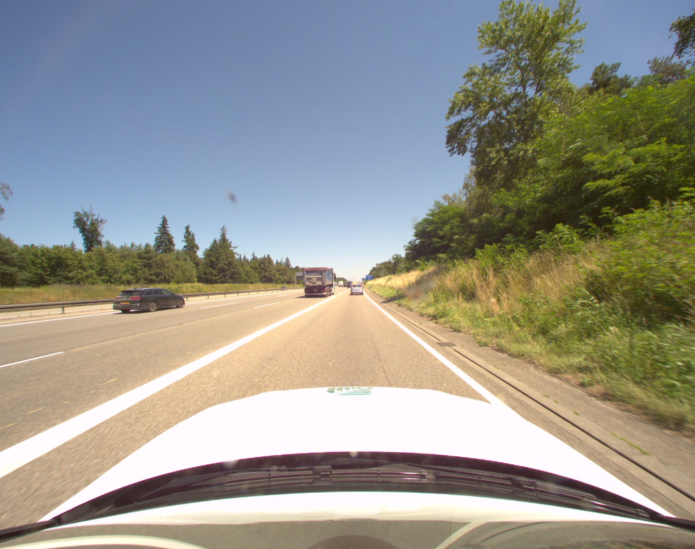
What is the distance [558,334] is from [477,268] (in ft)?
26.3

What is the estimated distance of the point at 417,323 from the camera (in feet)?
34.5

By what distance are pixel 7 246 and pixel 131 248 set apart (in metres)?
27.1

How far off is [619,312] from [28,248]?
78.6 meters

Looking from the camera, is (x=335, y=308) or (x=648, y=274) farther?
(x=335, y=308)

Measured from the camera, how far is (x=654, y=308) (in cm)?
489

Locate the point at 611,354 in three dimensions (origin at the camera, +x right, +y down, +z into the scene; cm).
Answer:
(373, 112, 399)

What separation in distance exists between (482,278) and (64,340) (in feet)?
46.6

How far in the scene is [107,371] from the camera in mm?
4956

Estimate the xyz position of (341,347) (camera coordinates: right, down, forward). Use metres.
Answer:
(-0.13, 1.71, 6.68)

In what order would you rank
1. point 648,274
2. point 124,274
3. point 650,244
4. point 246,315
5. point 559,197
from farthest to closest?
point 124,274 → point 246,315 → point 559,197 → point 650,244 → point 648,274

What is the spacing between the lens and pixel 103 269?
64.5 meters

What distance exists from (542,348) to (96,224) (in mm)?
102497

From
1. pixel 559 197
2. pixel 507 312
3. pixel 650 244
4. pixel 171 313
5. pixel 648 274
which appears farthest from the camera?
pixel 171 313

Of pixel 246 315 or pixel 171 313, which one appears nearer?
pixel 246 315

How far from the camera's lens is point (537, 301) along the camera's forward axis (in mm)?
6336

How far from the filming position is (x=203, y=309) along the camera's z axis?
718 inches

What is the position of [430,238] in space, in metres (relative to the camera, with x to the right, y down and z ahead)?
(11.60, -4.87, 39.59)

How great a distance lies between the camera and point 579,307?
17.2ft

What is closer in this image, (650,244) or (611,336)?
(611,336)

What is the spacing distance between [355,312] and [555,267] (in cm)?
906

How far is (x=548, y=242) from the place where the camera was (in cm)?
895

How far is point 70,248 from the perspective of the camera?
53556 mm
